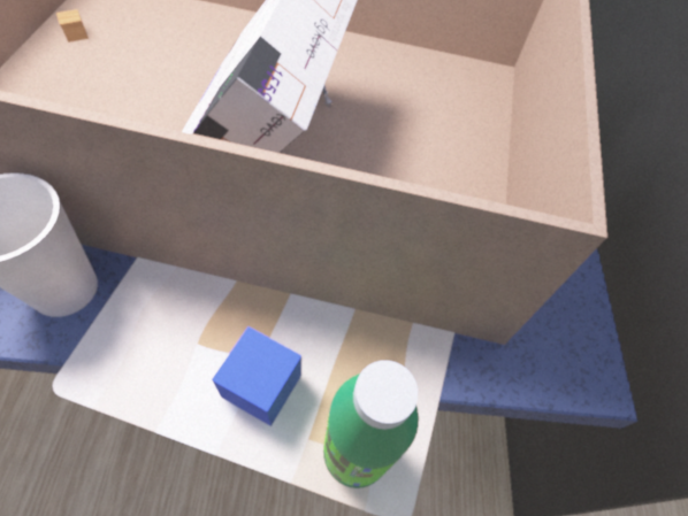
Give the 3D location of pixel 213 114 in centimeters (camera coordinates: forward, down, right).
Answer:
(36.7, -10.9, -9.8)

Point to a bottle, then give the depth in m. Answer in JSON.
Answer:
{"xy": [371, 428], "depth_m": 0.241}

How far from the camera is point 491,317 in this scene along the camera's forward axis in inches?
15.29

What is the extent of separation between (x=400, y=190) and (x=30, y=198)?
0.922ft

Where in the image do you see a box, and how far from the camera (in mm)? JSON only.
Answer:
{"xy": [276, 67], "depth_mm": 359}

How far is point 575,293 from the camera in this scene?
456mm

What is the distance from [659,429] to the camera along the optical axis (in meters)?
0.702

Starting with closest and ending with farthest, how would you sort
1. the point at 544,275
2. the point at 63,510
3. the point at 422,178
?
the point at 544,275 → the point at 422,178 → the point at 63,510

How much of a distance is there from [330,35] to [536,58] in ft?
0.805

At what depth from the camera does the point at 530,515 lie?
1.086 meters

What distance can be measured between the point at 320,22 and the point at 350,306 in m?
0.244

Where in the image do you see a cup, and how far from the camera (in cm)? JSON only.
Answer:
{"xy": [44, 262], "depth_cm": 34.1}

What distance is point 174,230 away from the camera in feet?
1.270

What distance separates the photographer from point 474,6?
22.59 inches

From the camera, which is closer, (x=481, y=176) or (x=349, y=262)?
(x=349, y=262)

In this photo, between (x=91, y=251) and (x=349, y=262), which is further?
(x=91, y=251)

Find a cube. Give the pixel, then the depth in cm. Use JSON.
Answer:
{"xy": [73, 25], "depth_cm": 57.5}

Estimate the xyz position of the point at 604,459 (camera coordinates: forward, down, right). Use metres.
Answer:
(0.830, 0.350, 0.453)

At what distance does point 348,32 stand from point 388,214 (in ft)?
1.406

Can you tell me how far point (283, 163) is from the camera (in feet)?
0.955

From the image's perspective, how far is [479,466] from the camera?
4.053ft
